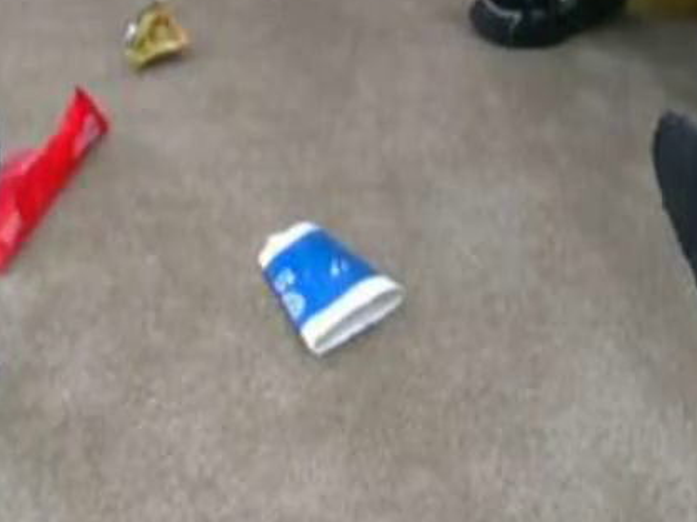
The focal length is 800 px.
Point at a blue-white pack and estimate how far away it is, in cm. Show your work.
Location: (329, 287)
Endpoints: (282, 306), (359, 257)
Apparent span = √((359 - 282)² + (306 - 257)²) = 91 px
Real span ≈ 9.1 cm
Distance = focal length × real span / apparent span = 800 × 9.1 / 91 = 80.0 cm
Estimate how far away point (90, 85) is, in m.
1.034
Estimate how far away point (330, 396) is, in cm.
70.9
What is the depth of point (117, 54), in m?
1.094
